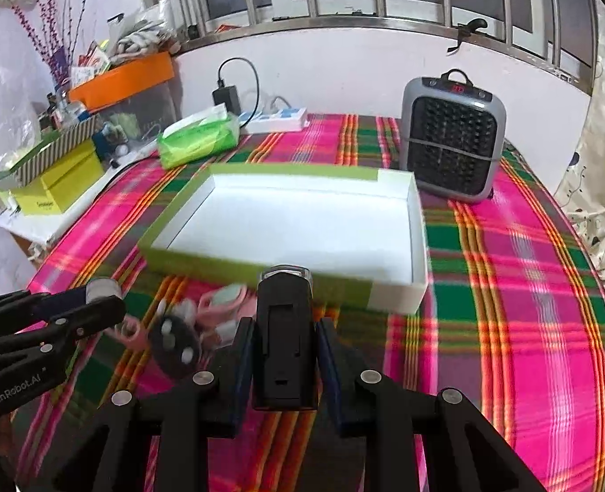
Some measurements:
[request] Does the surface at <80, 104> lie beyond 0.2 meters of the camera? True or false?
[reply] true
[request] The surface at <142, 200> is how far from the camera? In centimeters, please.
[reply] about 34.1 centimeters
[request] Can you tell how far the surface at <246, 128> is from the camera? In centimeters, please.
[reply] about 46.7 centimeters
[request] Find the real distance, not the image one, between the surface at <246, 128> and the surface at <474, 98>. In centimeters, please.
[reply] about 38.9 centimeters
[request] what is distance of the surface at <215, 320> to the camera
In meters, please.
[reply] about 0.177 meters
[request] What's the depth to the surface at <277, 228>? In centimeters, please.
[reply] about 26.5 centimeters
